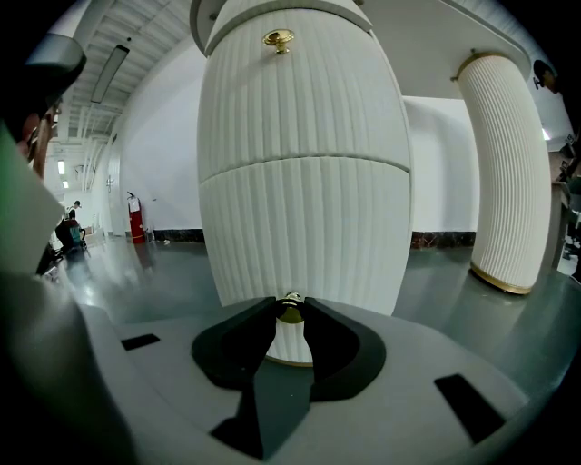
Estimate the distance between the camera and the spot at pixel x=185, y=183. Use a full sentence. Answer: The estimated depth of the spot at pixel x=185, y=183 from the camera is 76.0cm.
The spot at pixel x=194, y=228 is how far from the spot at pixel x=189, y=248? Use a full sentence. Answer: Between the spot at pixel x=189, y=248 and the spot at pixel x=194, y=228, the distance is 14.3cm.
Compute the norm of the vector from the spot at pixel x=180, y=230 to the spot at pixel x=165, y=279. Use a full sentence. Answer: The distance of the spot at pixel x=180, y=230 from the spot at pixel x=165, y=279 is about 54.7cm.
Measure the straight-line distance from the spot at pixel x=198, y=222 to the spot at pixel x=185, y=183. Use a full sentence. Answer: The spot at pixel x=198, y=222 and the spot at pixel x=185, y=183 sit about 28.9cm from each other.
